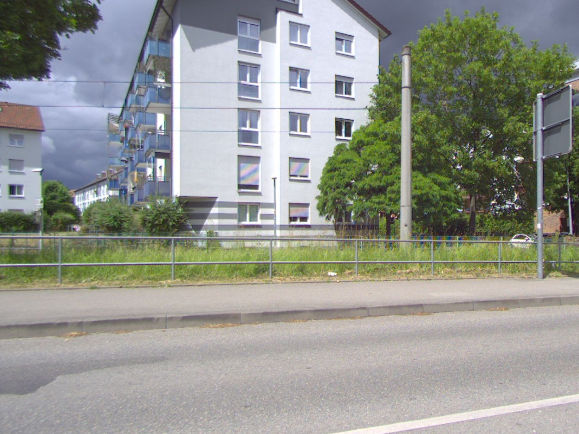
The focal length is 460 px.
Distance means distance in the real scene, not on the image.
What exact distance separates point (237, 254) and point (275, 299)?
12.0 feet

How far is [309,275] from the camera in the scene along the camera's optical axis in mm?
10186

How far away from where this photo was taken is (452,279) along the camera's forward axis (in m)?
10.0

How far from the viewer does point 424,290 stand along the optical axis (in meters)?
8.32

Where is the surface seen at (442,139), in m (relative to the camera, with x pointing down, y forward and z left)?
(-4.09, 24.54, -8.42)

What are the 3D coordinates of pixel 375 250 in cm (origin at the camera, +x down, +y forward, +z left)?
(84, 1170, -224)

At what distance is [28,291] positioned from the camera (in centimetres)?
810

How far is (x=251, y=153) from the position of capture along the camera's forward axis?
2812 centimetres

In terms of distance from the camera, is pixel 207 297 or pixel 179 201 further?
pixel 179 201

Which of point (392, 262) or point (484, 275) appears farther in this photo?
point (392, 262)

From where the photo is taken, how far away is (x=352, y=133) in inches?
1070

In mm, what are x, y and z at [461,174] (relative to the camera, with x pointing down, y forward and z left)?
(-2188, 23666, -9214)

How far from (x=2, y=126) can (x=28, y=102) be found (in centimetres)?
819

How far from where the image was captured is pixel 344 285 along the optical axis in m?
8.96

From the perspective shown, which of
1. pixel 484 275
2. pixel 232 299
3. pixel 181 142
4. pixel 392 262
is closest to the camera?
pixel 232 299

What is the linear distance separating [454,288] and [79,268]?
7.65 meters

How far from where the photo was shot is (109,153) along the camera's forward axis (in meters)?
57.0

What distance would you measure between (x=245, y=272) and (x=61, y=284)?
141 inches

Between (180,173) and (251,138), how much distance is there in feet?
15.9

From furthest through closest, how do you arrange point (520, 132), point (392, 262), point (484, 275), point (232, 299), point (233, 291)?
point (520, 132) → point (392, 262) → point (484, 275) → point (233, 291) → point (232, 299)

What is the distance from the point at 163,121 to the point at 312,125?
991 cm

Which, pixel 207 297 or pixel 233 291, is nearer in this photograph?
pixel 207 297

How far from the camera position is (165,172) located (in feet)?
102
